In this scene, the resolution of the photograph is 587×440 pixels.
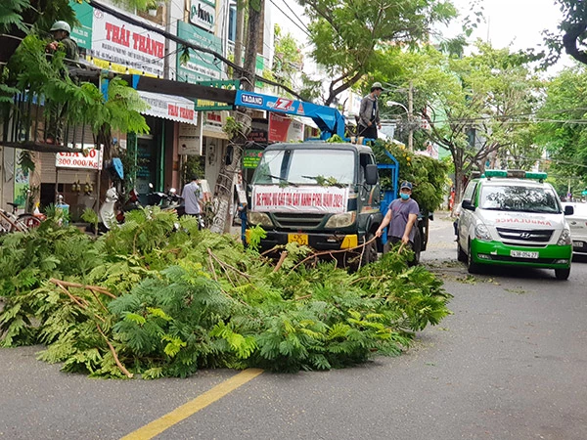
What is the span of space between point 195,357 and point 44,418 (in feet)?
5.03

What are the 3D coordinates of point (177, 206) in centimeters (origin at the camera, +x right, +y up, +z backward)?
(-308, 35, -2019)

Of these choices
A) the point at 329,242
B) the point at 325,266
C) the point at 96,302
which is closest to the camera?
the point at 96,302

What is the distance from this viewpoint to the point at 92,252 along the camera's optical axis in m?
7.96

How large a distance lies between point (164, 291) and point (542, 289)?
354 inches

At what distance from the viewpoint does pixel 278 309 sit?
7.15 m

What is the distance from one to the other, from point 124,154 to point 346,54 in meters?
6.88

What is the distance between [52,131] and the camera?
853 cm

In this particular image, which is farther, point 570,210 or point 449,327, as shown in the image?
point 570,210

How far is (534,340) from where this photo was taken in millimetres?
8672

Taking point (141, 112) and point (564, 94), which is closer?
point (141, 112)

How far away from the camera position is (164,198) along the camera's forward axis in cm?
2153

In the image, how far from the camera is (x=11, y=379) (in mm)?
6004

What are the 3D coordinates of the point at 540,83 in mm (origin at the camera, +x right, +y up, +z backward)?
(15249, 8424, -46938)

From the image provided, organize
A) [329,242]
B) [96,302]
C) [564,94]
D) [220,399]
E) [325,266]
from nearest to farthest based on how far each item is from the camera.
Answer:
[220,399] → [96,302] → [325,266] → [329,242] → [564,94]

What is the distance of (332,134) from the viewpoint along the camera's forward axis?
16.0 metres

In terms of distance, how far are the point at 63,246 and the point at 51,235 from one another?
27 centimetres

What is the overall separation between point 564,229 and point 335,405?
10536 millimetres

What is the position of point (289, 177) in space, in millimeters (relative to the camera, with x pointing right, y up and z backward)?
(-74, 720, -12859)

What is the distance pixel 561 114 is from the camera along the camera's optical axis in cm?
4334

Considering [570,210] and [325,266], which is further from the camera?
[570,210]

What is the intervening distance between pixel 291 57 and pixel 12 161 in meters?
30.0

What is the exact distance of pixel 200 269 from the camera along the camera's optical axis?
274 inches
